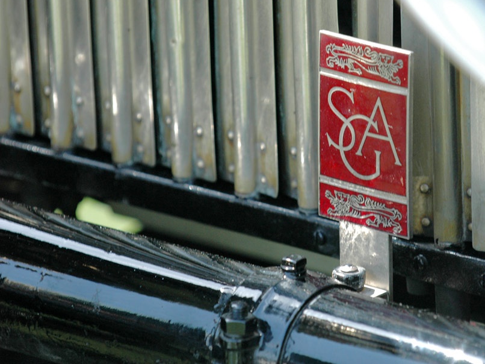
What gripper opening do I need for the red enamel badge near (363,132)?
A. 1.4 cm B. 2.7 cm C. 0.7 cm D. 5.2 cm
D. 5.2 cm

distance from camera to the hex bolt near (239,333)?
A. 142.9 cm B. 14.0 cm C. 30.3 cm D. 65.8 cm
D. 65.8 cm

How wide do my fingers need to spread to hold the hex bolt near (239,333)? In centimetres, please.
1.9 cm.

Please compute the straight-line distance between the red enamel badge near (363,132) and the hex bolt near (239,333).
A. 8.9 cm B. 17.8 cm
B. 17.8 cm

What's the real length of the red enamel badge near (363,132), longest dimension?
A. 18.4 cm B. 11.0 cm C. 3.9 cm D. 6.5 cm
B. 11.0 cm

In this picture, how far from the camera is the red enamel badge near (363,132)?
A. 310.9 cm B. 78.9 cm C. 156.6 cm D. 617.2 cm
B. 78.9 cm

